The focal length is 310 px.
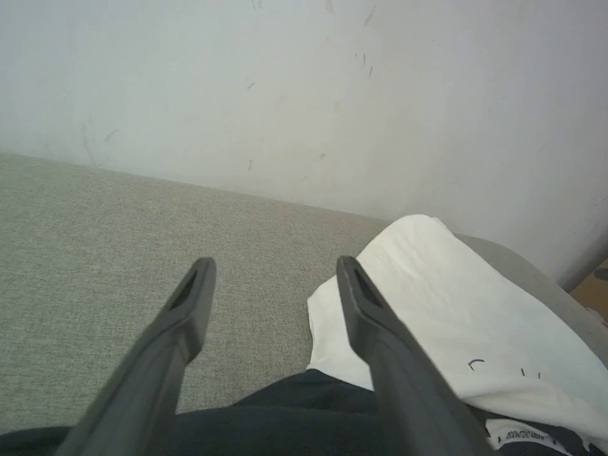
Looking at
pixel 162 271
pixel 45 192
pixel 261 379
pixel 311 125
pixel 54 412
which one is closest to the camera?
pixel 54 412

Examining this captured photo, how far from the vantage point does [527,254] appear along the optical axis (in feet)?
2.865

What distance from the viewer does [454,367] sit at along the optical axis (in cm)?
26.6

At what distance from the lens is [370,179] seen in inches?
24.66

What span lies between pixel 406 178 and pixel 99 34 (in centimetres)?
56.9

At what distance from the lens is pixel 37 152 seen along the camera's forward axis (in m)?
0.467

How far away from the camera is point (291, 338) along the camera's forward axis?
234 millimetres

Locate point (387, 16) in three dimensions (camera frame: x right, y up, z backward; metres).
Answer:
(0.125, 0.318, -0.461)

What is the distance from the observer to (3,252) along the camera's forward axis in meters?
0.211

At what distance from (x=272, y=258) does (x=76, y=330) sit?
167 mm

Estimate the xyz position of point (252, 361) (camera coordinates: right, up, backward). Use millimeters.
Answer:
(-35, -89, -209)

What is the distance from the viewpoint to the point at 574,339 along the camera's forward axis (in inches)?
13.12

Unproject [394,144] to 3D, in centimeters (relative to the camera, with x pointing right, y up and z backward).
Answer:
(16.9, 15.8, -59.1)

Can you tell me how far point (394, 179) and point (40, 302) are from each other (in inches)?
23.11

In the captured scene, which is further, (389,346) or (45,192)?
(45,192)

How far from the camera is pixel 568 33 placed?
533mm

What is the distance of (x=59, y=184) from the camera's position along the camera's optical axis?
12.16 inches

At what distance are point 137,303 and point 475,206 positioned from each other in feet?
2.389

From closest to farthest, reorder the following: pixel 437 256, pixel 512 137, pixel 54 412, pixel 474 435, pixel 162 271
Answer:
pixel 474 435, pixel 54 412, pixel 162 271, pixel 437 256, pixel 512 137

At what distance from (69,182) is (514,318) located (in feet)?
1.642

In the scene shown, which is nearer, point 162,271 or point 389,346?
point 389,346

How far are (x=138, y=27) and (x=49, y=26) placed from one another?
0.117 meters

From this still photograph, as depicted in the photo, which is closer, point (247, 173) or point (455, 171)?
point (247, 173)
